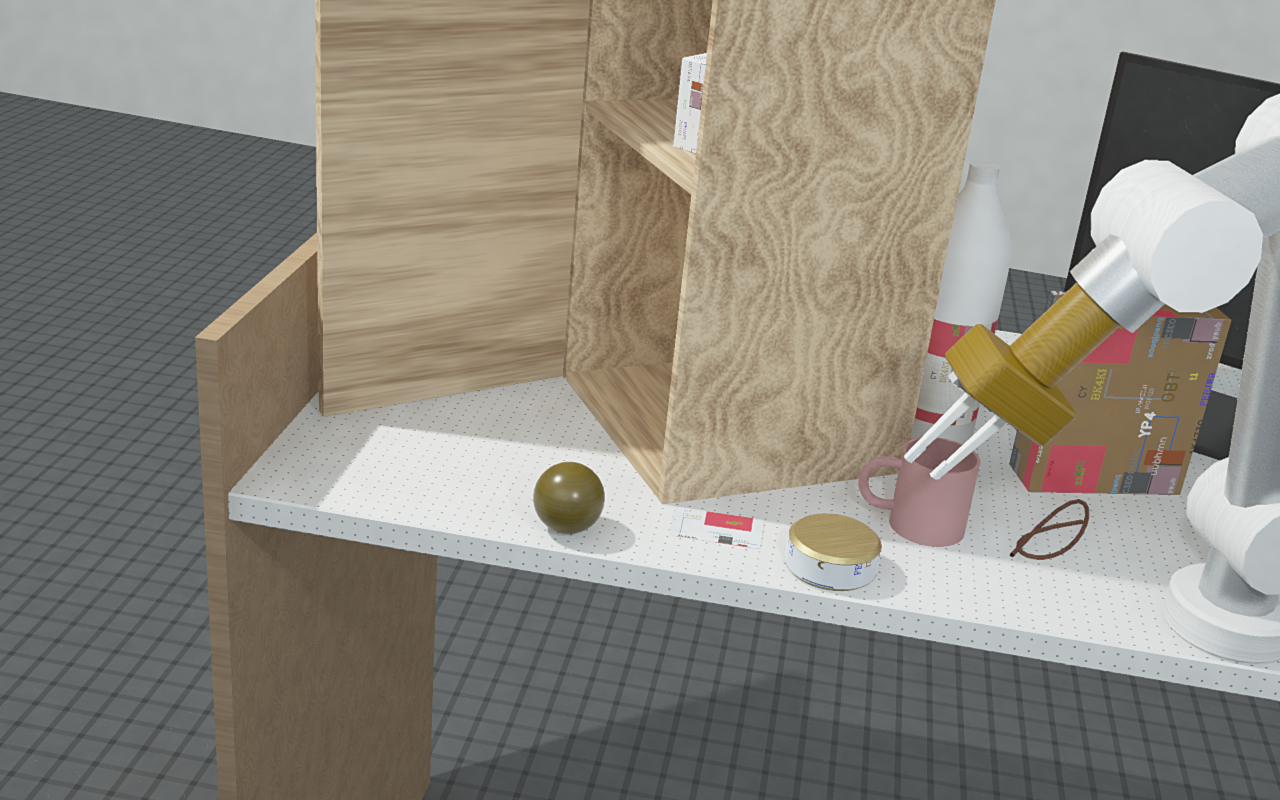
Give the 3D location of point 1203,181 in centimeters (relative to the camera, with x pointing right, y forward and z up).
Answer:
(41.1, 105.5, 15.9)

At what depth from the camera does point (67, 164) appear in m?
5.00

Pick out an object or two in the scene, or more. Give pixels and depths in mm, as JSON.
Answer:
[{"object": "mug", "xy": [925, 497], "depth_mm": 1360}]

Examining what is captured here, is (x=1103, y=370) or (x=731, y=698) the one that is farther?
(x=731, y=698)

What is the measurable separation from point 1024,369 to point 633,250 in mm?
597

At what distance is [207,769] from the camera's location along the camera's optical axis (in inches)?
93.62

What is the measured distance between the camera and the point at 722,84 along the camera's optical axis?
1.23m

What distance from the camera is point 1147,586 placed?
135.0cm

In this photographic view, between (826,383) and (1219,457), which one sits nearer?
(826,383)

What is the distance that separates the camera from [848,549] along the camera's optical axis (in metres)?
1.29

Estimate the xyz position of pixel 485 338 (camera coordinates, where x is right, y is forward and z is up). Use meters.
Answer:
(-0.167, 1.563, 0.066)

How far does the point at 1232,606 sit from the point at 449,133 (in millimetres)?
850

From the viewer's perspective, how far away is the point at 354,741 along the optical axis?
6.264 ft

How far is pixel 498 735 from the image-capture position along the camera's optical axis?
2519 millimetres

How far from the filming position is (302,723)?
1.68m

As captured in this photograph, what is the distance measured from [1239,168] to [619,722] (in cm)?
175.9

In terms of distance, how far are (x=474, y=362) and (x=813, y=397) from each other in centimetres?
38.2

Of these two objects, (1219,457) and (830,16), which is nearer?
(830,16)
